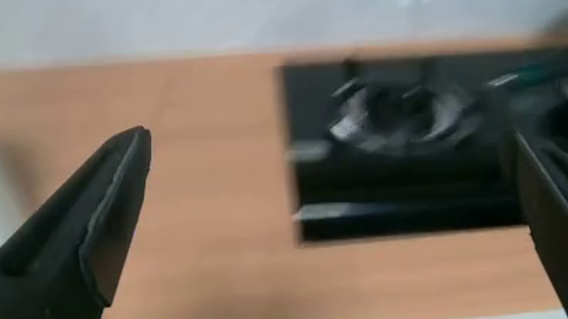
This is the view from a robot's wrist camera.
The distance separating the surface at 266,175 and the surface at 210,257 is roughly six inches.
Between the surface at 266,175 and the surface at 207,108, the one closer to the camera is the surface at 266,175.
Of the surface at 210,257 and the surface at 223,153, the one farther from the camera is the surface at 223,153.
